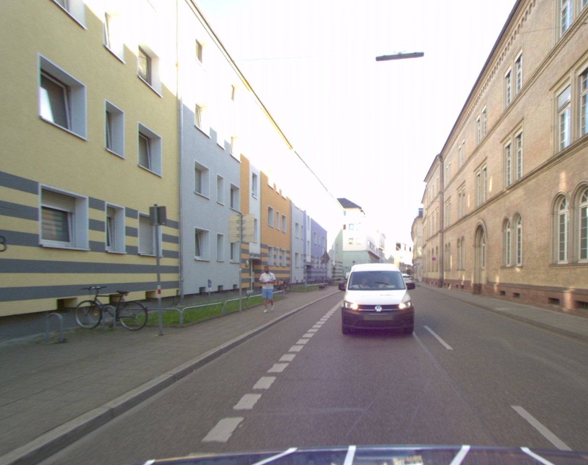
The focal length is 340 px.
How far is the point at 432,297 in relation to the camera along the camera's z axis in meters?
20.8

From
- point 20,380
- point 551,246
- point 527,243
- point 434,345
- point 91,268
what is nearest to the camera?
point 20,380

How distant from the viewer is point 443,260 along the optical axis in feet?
109

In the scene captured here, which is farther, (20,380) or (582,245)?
(582,245)

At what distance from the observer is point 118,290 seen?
34.4 feet

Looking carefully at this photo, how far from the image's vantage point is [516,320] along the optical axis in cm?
1019

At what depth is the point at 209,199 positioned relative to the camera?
53.6 feet

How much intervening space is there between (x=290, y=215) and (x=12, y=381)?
24.9 meters

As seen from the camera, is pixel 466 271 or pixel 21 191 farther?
pixel 466 271

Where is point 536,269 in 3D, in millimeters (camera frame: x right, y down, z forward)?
(10450, 1502, 12751)

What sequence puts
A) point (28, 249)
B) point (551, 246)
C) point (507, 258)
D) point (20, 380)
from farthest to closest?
point (507, 258) > point (551, 246) > point (28, 249) > point (20, 380)

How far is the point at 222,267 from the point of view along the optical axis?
17.2 m

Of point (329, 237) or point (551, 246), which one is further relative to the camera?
point (329, 237)

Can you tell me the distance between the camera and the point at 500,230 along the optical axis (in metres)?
17.3

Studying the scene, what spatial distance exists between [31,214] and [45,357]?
10.5ft

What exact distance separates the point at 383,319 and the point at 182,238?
936 centimetres

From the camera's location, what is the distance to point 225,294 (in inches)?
694

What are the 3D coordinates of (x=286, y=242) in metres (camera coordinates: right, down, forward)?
(-0.29, 0.90, 28.25)

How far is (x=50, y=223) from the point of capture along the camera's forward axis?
9.57m

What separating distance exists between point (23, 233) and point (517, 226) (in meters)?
18.3

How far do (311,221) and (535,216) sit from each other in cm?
2486

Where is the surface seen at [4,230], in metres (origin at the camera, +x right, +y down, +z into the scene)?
(-5.46, 0.06, 7.72)

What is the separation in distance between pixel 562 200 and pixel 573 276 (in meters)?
3.04
